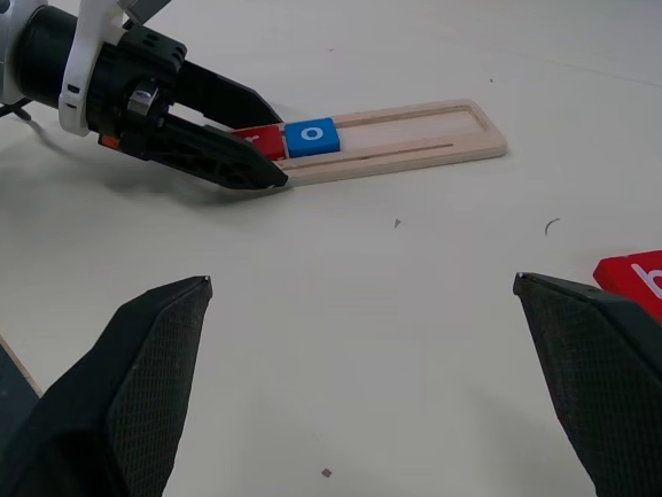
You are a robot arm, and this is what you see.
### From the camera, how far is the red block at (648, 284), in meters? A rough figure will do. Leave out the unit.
0.18

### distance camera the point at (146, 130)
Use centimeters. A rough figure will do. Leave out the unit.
22

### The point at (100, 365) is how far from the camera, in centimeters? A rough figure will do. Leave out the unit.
6

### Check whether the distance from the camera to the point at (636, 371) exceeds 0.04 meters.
Yes.

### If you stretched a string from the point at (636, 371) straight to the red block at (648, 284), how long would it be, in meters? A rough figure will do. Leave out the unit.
0.15

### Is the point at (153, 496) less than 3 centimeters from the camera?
No.

